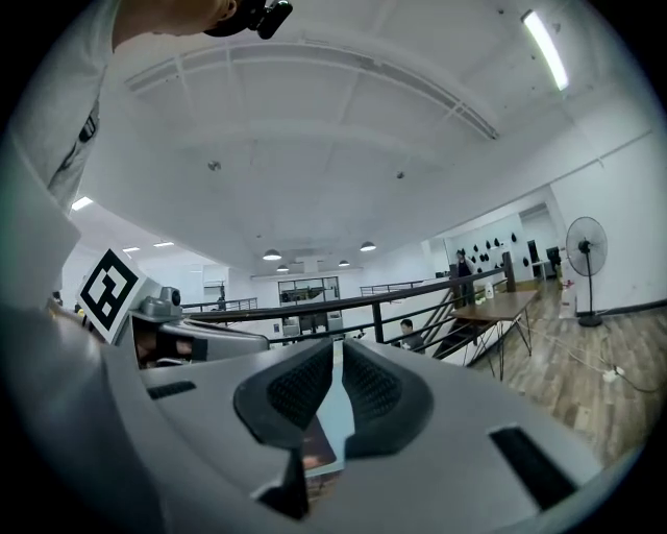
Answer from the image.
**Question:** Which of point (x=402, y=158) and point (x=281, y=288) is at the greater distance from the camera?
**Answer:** Point (x=281, y=288).

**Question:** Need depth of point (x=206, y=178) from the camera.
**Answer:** 8.2 feet.

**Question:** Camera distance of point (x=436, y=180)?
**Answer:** 11.0 feet.

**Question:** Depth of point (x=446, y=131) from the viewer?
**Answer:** 6.7 feet.

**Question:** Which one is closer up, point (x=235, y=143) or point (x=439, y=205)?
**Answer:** Point (x=235, y=143).

